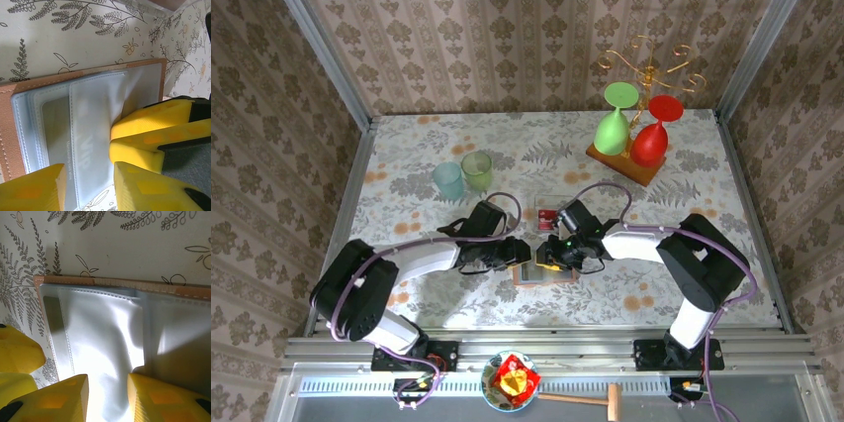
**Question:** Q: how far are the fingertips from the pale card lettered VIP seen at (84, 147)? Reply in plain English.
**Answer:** Estimated at 0.028 meters.

